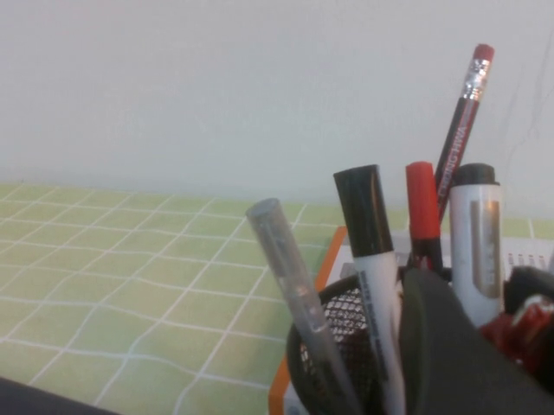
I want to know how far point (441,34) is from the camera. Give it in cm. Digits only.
41.1

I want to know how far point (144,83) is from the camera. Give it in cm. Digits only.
51.3

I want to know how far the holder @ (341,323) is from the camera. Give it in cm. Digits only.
19.0

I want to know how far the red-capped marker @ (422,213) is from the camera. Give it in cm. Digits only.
18.0

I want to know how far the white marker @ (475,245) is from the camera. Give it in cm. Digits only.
17.5

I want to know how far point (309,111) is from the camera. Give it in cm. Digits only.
47.4

